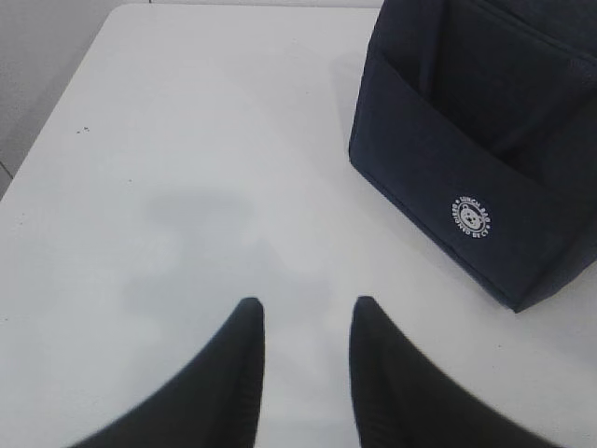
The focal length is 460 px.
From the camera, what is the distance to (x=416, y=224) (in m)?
0.29

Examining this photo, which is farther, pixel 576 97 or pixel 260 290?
pixel 260 290

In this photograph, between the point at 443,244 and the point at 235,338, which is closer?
the point at 235,338

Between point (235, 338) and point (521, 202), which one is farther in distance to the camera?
point (521, 202)

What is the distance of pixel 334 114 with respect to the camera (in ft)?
1.22

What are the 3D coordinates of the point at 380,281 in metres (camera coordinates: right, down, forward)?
(0.047, 0.042, 0.273)

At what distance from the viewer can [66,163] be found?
0.33 metres

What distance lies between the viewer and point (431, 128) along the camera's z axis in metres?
0.24

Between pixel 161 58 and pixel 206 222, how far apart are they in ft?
0.64

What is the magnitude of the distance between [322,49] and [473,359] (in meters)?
0.30

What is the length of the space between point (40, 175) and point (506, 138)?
0.29m

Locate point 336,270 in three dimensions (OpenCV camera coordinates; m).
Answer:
(0.021, 0.036, 0.276)

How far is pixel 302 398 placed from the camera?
22.8cm

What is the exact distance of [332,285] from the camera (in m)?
0.27

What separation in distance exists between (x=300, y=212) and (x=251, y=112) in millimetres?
110

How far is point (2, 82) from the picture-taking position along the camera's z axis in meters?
0.44

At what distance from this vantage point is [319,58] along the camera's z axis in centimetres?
42.3
